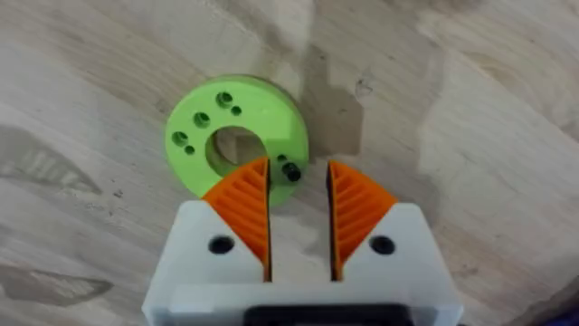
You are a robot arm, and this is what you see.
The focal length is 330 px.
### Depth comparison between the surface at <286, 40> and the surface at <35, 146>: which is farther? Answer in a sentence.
The surface at <35, 146> is more distant.

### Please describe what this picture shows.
The picture shows a white gripper with orange ribbed fingertips positioned near a bright green ring-shaped object with several holes, which rests on a pale wooden surface.

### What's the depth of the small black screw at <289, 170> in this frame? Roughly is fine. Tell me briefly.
About 0.20 metres.

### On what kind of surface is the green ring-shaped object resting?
On a pale wooden surface.

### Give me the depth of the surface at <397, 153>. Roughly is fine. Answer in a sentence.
That's 0.22 metres.

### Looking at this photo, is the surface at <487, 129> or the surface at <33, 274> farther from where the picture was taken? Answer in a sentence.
That's the surface at <33, 274>.

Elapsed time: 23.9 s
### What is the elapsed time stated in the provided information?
The elapsed time is 23.9 s.

